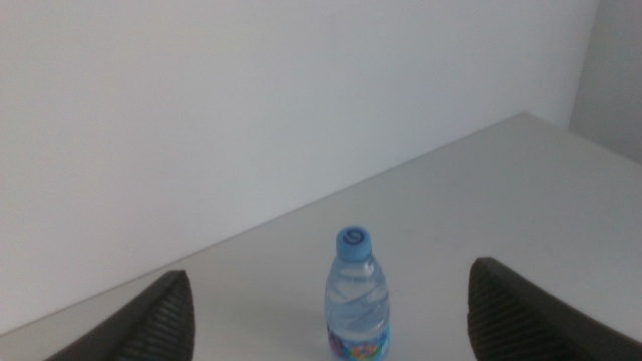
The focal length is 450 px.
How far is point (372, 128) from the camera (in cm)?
70.3
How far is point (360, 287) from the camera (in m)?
0.416
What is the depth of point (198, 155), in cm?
57.9
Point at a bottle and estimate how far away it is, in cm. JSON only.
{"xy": [356, 295], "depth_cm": 41.8}
